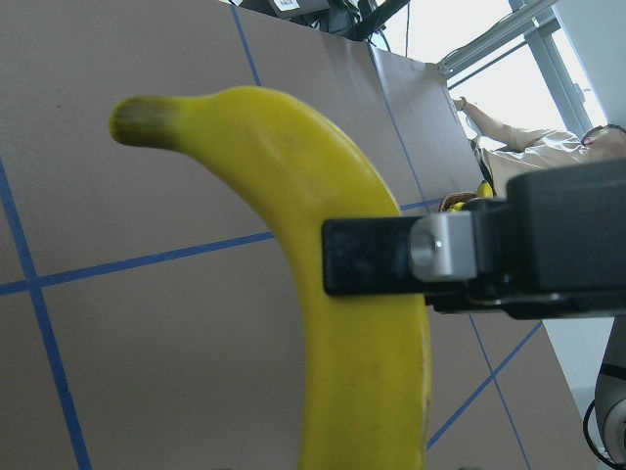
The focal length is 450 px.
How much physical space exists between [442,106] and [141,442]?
3.743 feet

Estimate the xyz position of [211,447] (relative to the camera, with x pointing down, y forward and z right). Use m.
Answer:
(0.227, 0.489, -0.109)

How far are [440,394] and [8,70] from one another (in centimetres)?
79.3

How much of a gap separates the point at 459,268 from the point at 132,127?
0.381ft

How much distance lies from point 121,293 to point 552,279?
456 millimetres

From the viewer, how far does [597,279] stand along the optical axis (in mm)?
99

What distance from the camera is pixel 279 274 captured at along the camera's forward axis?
2.096ft

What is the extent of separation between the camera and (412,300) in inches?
5.38

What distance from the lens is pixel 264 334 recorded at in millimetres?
587

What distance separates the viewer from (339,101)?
0.90 meters

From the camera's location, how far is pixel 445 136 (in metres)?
1.22

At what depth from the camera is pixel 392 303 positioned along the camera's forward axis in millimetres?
136

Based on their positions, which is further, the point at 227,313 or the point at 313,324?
the point at 227,313

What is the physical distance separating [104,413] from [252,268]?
24.9cm

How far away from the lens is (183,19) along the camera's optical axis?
66.9 centimetres

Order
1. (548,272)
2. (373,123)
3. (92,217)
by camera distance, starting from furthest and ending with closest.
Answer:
(373,123) > (92,217) > (548,272)

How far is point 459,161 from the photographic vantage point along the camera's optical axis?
123.4 cm

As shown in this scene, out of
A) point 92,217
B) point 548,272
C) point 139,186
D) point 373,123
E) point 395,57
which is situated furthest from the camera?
point 395,57

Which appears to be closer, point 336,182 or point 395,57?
point 336,182

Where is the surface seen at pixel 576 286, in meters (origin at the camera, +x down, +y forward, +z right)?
(0.011, 0.099, 0.058)

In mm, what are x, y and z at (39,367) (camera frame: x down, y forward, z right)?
(116, 403, -243)

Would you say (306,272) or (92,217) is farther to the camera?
(92,217)

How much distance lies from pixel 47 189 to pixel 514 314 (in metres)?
0.46
